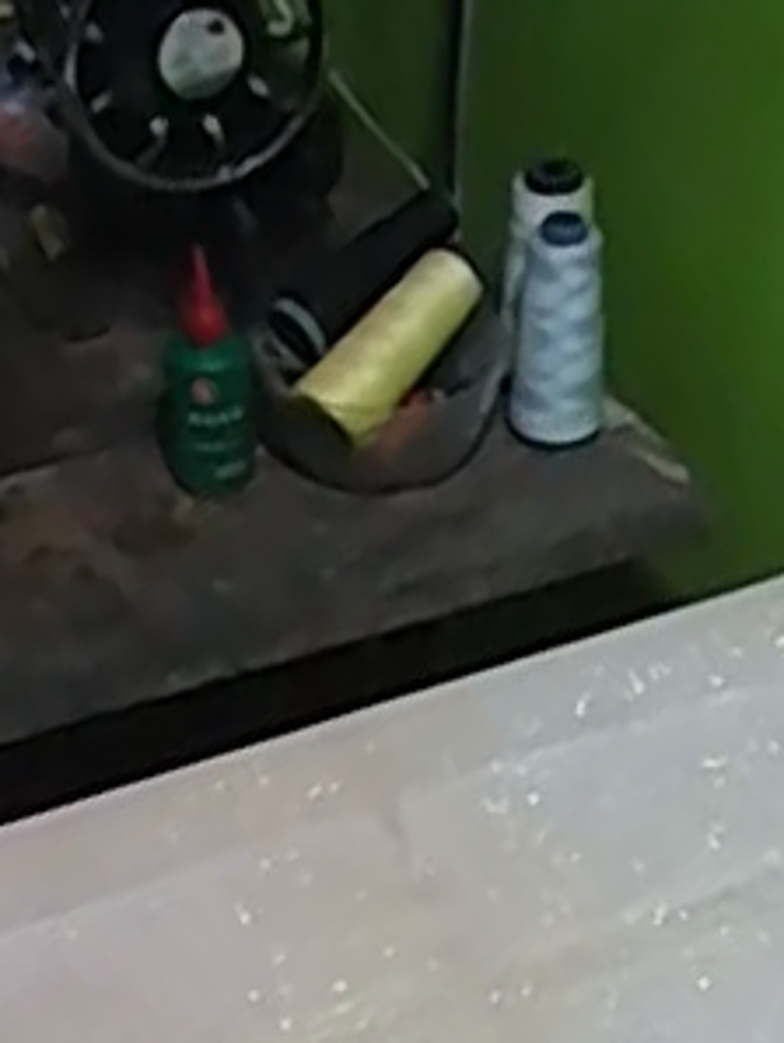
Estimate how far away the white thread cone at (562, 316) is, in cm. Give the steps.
Opposite edges: (563, 210), (553, 450)
Real span: about 11.6 cm
Span in the image = sqrt((563 - 553)^2 + (450 - 210)^2) = 240 px
Focal length: about 2040 px
Depth = focal length * real span / span in the image = 2040 * 11.6 / 240 = 98.6 cm
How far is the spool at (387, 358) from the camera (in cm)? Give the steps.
Opposite edges: (326, 417), (474, 269)
Real span: about 10.1 cm
Span in the image = sqrt((474 - 326)^2 + (417 - 269)^2) = 209 px
Depth = focal length * real span / span in the image = 2040 * 10.1 / 209 = 98.6 cm
